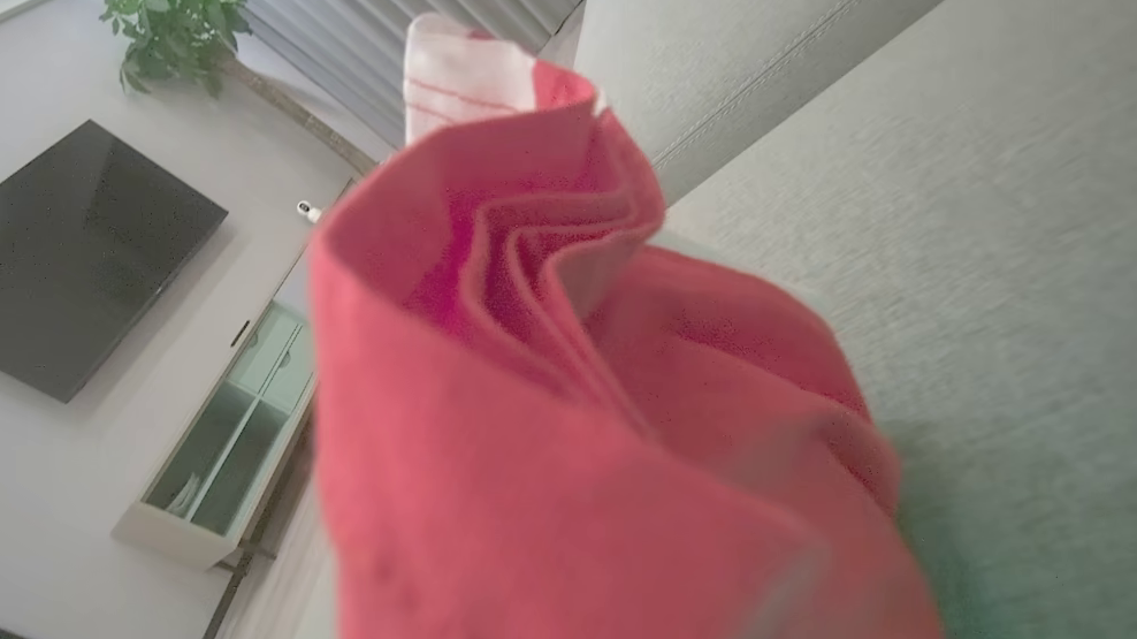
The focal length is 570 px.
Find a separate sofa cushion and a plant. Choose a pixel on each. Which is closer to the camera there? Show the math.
Separate sofa cushion: pixel (987, 194), depth ≈ 16.3 cm
Plant: pixel (175, 6), depth ≈ 285.3 cm
Compare the depths: 16.3 < 285.3
Closer to the camera: separate sofa cushion
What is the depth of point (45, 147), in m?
2.464
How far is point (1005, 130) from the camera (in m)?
0.170
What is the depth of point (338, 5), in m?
3.485
